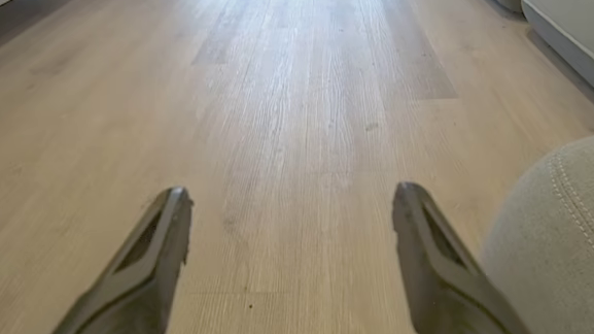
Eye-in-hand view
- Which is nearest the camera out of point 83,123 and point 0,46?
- It's point 83,123.
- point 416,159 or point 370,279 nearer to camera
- Should be point 370,279.
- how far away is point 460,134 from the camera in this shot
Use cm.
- Somewhere near 108.2 cm.
